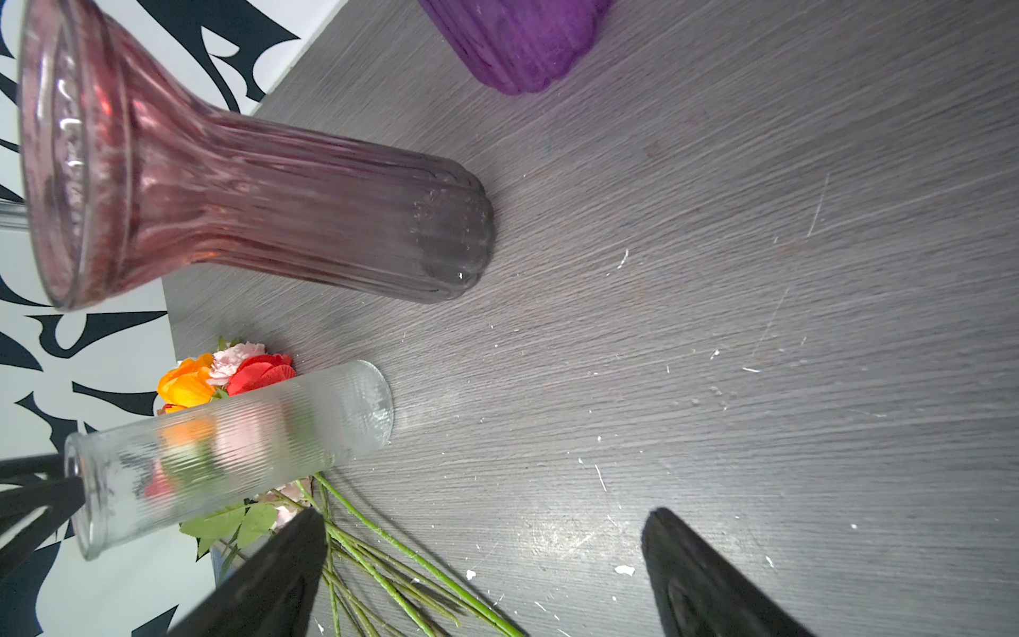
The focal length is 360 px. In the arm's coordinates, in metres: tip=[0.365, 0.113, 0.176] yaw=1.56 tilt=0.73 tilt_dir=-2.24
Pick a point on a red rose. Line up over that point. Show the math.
Red rose: pixel (263, 370)
Going straight down, the gripper lands at: (630, 396)
Error right in the picture ≈ -0.385 m
Error up in the picture ≈ -0.012 m (measured in the arm's xy plane; from this camera angle, the point appears above the landing spot)
Picture right, in the arm's axes = (cos(yaw), sin(yaw)) = (cos(1.56), sin(1.56)) = (0.011, 1.000)
Picture up, in the arm's axes = (-sin(yaw), cos(yaw)) = (-1.000, 0.011)
Move = error right × picture right + error up × picture up = -0.385 × (0.011, 1.000) + (-0.012) × (-1.000, 0.011) = (0.008, -0.385) m
Goal = tip + move = (0.365, 0.113) + (0.008, -0.385) = (0.373, -0.272) m
Length of the move = √(0.008² + (-0.385)²) = 0.385 m
Already lined up (within 0.02 m)? 0.385 ≥ 0.02, so no
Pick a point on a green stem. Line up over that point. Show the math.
Green stem: pixel (465, 595)
Going straight down, the gripper lands at: (630, 396)
Error right in the picture ≈ -0.129 m
Error up in the picture ≈ -0.174 m
Picture right, in the arm's axes = (cos(yaw), sin(yaw)) = (cos(1.56), sin(1.56)) = (0.011, 1.000)
Picture up, in the arm's axes = (-sin(yaw), cos(yaw)) = (-1.000, 0.011)
Move = error right × picture right + error up × picture up = -0.129 × (0.011, 1.000) + (-0.174) × (-1.000, 0.011) = (0.173, -0.131) m
Goal = tip + move = (0.365, 0.113) + (0.173, -0.131) = (0.538, -0.018) m
Length of the move = √(0.173² + (-0.131)²) = 0.217 m
Already lined up (within 0.02 m)? 0.217 ≥ 0.02, so no
